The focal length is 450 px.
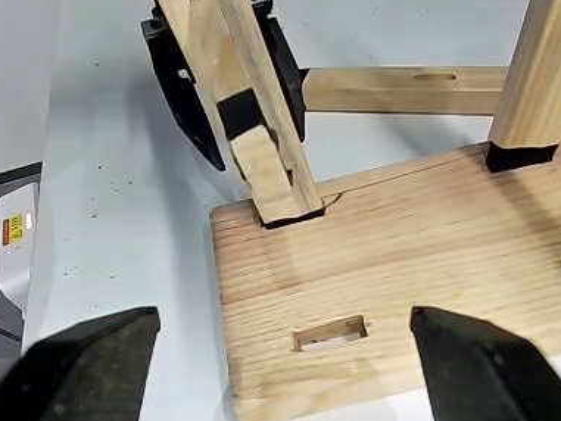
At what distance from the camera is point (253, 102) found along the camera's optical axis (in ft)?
0.726

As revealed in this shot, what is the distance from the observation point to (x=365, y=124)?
358 millimetres

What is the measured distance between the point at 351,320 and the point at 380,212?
0.236 ft

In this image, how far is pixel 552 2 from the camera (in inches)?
8.18

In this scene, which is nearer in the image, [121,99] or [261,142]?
[261,142]

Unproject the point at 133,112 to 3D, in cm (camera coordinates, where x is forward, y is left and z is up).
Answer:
(42.8, 13.0, 8.4)

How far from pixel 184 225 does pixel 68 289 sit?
82 millimetres

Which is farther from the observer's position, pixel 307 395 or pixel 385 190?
pixel 385 190

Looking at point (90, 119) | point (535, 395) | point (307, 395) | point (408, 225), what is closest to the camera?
point (535, 395)

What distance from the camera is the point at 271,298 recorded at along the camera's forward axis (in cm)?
22.4

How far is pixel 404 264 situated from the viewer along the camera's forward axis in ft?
0.731

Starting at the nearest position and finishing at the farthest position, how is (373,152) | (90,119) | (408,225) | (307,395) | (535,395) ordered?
(535,395) → (307,395) → (408,225) → (373,152) → (90,119)

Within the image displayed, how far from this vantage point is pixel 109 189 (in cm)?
35.4

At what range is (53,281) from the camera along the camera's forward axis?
0.961 feet

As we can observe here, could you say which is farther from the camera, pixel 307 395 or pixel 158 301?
pixel 158 301

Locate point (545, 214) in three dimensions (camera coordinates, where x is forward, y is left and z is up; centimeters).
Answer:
(22.7, -13.6, -0.2)

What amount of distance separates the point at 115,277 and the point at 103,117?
0.200 meters

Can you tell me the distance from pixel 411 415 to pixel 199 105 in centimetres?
20.6

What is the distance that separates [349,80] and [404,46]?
0.317 feet

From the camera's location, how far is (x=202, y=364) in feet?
0.750

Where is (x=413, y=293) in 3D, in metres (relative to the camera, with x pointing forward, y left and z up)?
(0.209, -0.064, -0.040)

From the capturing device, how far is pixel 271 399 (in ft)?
0.622

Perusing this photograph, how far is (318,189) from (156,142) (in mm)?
172
